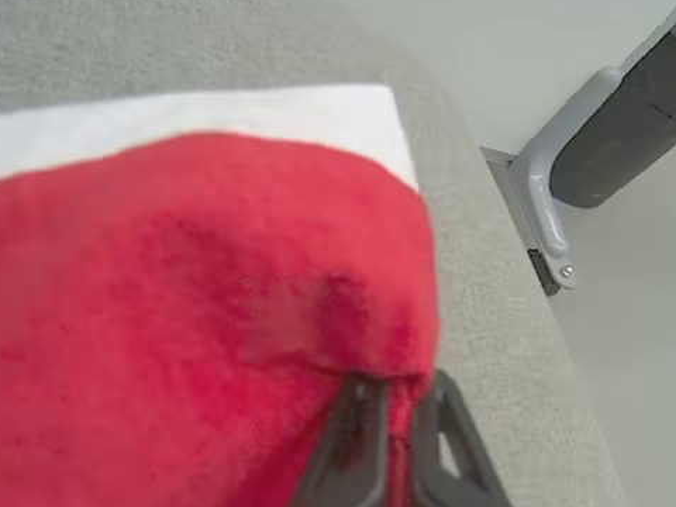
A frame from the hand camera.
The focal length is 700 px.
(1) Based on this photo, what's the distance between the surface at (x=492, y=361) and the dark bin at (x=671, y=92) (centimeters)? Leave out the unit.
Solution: 78
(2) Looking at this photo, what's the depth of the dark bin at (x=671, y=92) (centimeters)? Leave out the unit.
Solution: 89
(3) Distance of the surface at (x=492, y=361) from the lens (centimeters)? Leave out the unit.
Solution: 25
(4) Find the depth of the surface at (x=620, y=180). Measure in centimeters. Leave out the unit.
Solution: 108
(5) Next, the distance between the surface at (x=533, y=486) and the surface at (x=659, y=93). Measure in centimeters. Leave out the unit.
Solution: 81
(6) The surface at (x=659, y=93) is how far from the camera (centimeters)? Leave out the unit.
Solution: 89
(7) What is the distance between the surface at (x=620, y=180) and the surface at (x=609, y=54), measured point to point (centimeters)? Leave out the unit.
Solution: 32
